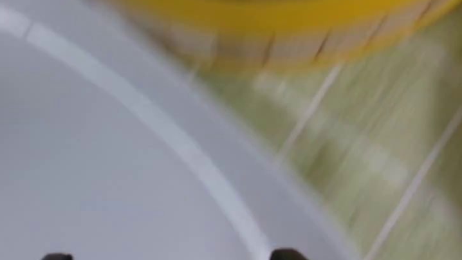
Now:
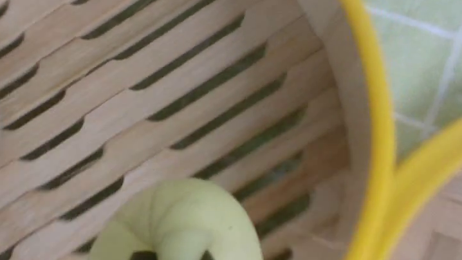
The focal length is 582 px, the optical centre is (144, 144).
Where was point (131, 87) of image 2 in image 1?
out of view
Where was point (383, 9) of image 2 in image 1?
out of view
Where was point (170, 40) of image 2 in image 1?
out of view
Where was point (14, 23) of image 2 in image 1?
out of view
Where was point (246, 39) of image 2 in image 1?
out of view
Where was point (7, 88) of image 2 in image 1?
out of view
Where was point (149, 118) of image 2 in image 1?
out of view
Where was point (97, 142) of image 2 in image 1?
out of view
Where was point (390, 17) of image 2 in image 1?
out of view
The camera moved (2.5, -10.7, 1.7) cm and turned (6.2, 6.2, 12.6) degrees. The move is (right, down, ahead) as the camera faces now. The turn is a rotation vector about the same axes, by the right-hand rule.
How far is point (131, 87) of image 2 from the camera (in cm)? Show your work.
Match in image 1: out of view, so can't triangulate
Estimated depth ≈ 22.9 cm
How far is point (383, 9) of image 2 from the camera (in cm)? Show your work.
Match in image 1: out of view, so can't triangulate
Estimated depth ≈ 25.3 cm
